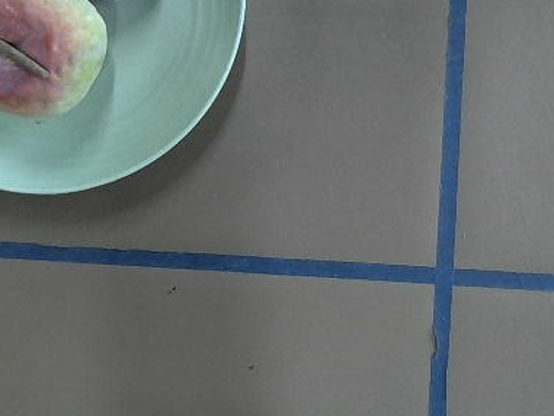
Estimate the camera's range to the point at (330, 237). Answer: Roughly 40.2 centimetres.
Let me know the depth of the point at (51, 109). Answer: Roughly 36.0 centimetres.
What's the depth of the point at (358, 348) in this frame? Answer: Roughly 39.8 centimetres.
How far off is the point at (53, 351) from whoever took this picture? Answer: Roughly 40.5 centimetres.
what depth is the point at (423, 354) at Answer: Roughly 39.7 centimetres.
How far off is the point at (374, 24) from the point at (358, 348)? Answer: Roughly 19.5 centimetres.
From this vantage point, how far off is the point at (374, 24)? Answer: Roughly 40.6 centimetres.
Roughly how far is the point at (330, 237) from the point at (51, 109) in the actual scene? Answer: Roughly 17.3 centimetres.
